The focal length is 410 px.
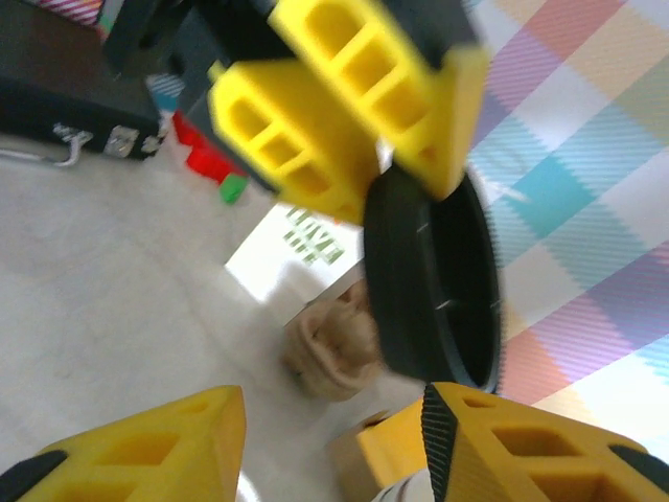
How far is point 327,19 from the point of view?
0.288 feet

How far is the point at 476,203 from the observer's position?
0.15m

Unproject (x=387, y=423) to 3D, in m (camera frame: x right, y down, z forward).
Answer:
(0.063, 0.188, 0.450)

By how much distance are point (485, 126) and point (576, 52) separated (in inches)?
5.68

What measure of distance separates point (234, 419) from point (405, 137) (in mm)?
75

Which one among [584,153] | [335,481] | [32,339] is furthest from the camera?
[584,153]

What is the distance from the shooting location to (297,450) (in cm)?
41.0

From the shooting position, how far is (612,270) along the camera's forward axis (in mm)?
517

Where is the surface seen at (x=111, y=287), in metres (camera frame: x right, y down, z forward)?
(-0.212, 0.034, 0.397)

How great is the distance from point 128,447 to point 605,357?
1.964 ft

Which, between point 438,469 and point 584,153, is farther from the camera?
point 584,153

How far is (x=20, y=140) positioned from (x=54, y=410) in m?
0.30

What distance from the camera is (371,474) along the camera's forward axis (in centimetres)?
37.0

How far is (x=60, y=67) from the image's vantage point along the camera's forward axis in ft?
1.49

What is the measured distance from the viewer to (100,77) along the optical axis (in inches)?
19.38

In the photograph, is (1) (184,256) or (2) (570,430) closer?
(2) (570,430)

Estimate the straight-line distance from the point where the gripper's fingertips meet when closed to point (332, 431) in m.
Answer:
0.40

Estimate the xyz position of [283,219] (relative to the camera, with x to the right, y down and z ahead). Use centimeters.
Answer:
(-5.1, -3.7, 45.9)

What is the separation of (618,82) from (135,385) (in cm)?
65.3

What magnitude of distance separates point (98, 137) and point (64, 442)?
493 millimetres

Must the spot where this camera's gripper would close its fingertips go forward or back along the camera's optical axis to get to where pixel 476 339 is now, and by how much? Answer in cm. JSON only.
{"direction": "forward", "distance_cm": 5.1}

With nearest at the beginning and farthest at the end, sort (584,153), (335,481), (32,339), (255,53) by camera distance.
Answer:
(255,53) → (32,339) → (335,481) → (584,153)

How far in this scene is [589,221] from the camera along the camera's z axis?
21.06 inches

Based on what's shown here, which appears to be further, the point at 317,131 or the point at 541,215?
the point at 541,215

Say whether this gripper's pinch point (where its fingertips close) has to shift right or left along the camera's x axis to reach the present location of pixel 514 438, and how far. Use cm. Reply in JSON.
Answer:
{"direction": "right", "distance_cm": 3.1}

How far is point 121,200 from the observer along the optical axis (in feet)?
1.57

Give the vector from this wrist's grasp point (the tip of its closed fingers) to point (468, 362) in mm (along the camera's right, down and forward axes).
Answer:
(44, 1, 41)
